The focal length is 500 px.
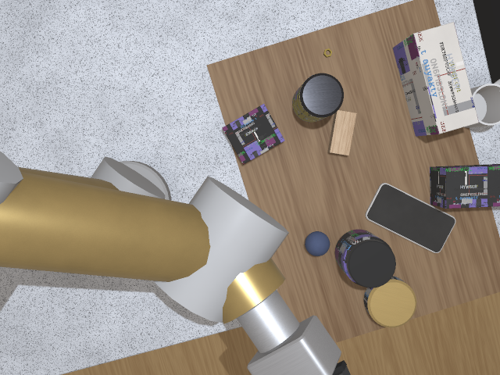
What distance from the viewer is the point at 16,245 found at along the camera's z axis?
40.4 centimetres

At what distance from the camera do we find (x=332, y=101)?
0.743 metres

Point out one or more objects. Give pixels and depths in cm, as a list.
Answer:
- jar (365, 258): 78.2 cm
- block (341, 133): 84.5 cm

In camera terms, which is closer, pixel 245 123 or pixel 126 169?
pixel 126 169

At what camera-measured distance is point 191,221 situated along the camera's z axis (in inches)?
19.55

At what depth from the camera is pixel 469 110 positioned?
0.764 meters

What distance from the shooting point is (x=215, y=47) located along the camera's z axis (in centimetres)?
85.7

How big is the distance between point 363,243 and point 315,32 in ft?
1.204

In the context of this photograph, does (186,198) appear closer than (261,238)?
No

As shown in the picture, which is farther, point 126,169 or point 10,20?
point 10,20

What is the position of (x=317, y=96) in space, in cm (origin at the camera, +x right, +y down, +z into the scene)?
(10.0, -13.5, 74.2)

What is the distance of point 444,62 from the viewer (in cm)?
75.8

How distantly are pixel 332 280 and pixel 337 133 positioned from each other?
259 millimetres

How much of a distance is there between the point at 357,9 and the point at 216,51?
0.252 metres

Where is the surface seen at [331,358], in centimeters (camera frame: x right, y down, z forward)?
(8.6, 17.9, 52.4)

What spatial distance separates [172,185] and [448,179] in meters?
0.461

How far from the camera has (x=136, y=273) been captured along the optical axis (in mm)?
474

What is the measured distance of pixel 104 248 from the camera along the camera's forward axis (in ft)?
1.450
